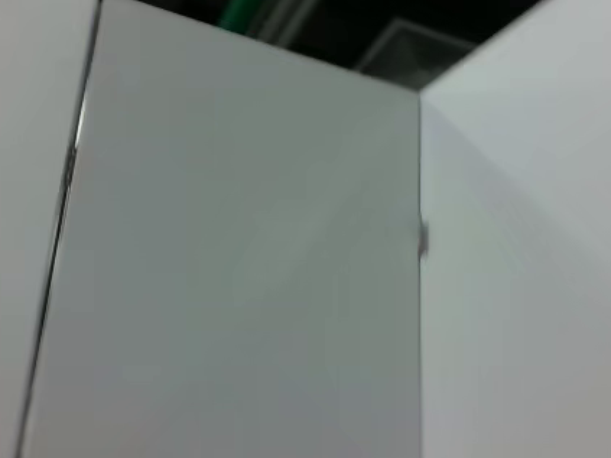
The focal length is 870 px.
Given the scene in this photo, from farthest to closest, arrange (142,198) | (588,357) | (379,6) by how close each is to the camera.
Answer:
(379,6) > (142,198) > (588,357)

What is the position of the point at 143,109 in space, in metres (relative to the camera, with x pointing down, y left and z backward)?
(-0.129, 0.174, -0.943)

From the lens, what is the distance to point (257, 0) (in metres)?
2.936

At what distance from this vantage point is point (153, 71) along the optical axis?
968 mm

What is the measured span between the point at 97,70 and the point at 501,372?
52.3 cm

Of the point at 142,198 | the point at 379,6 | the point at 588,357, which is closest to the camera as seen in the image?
the point at 588,357

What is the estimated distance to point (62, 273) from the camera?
833 millimetres

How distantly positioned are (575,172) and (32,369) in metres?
0.536

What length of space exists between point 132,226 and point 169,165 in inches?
3.34

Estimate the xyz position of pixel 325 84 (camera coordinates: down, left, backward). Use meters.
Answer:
(-0.174, -0.024, -1.059)

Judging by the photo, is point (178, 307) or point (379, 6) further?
point (379, 6)

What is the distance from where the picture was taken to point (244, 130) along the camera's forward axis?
983mm

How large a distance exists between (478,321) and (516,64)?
29.1cm

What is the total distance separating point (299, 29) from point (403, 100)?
6.285 feet

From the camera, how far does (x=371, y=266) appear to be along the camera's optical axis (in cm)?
97.7

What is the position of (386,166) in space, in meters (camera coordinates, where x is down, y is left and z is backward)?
(-0.074, -0.096, -1.044)

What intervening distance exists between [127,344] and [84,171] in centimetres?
18.7

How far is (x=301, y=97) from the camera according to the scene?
103.5 cm

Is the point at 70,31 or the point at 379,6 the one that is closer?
the point at 70,31

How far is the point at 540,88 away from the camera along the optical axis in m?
0.923

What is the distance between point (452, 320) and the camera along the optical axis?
0.929m

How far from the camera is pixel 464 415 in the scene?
871mm

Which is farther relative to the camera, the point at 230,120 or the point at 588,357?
the point at 230,120
